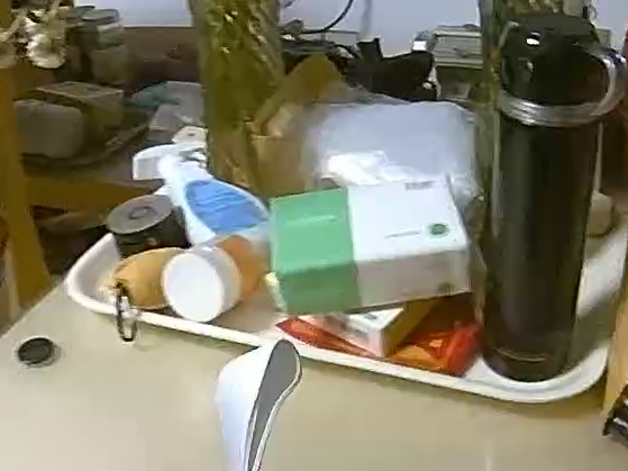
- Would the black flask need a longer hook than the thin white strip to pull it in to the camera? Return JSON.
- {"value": "yes"}
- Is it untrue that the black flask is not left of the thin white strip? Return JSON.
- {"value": "no"}
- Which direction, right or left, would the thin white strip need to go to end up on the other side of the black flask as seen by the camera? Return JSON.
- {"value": "right"}
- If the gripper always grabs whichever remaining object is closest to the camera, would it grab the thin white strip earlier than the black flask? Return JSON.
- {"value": "yes"}
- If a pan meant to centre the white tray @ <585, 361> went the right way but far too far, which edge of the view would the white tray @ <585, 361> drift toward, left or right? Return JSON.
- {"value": "left"}
